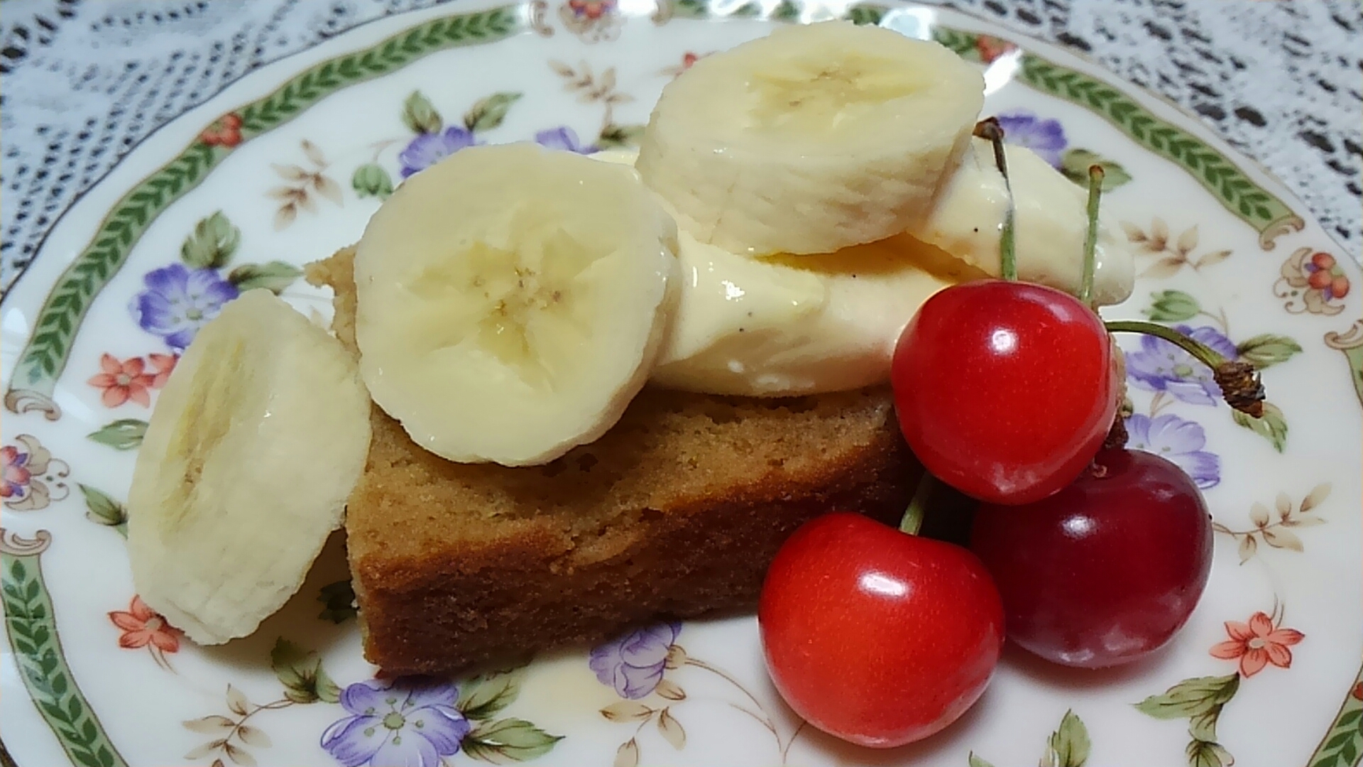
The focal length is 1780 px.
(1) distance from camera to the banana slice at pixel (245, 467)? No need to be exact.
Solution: 7 inches
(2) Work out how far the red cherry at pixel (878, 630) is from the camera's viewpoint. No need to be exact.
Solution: 7 inches
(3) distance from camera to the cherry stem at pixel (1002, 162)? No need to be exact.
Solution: 7 inches
